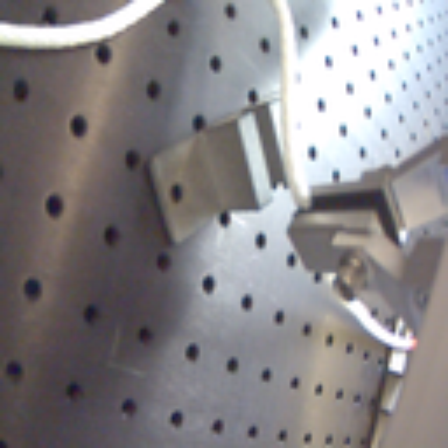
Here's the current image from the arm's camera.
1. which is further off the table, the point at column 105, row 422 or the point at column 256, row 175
the point at column 256, row 175
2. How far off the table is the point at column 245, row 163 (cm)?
2.7 centimetres
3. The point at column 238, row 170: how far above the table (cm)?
2.1 centimetres
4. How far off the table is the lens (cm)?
13.9 centimetres
